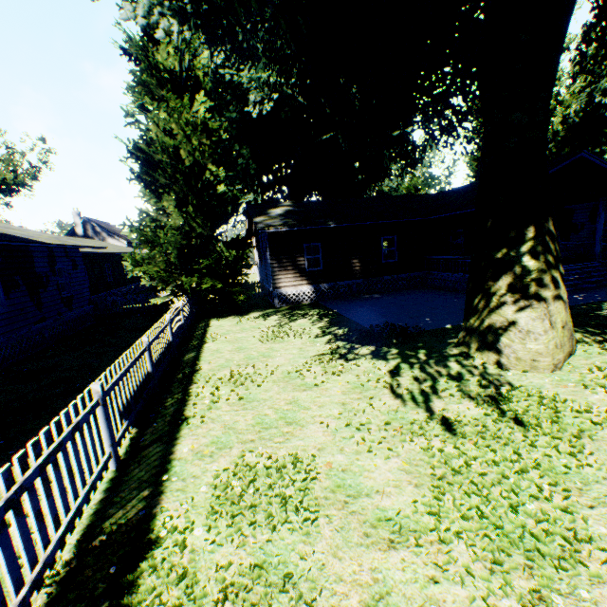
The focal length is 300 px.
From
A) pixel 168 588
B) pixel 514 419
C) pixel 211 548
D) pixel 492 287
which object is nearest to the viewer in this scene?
pixel 168 588

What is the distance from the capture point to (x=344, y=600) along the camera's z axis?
2.87 metres

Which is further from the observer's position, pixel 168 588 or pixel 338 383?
pixel 338 383

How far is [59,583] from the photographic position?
3271 mm

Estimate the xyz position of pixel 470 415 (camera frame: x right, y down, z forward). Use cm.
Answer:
(308, 207, 558)

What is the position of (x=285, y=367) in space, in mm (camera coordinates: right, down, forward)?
(-530, 1836, 8703)

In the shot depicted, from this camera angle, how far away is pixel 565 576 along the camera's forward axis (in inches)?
114

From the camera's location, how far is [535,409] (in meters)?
5.50

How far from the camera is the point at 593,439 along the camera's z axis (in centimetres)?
468

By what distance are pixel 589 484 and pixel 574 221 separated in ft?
88.7

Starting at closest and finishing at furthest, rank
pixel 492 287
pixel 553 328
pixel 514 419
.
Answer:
1. pixel 514 419
2. pixel 553 328
3. pixel 492 287

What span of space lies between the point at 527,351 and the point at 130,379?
29.0 feet

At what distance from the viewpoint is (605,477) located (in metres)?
3.97

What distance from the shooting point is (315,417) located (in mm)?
5996

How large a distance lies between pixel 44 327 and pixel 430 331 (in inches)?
649

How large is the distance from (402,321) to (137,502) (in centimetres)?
1061

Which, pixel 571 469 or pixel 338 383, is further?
pixel 338 383

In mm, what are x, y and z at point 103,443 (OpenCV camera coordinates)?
(-3199, 2242, 4863)

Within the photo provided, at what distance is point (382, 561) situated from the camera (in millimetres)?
3193

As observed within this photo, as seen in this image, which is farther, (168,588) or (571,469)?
(571,469)

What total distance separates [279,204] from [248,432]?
18.4 meters

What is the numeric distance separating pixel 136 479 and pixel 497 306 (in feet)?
28.1

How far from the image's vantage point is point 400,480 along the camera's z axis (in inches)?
167
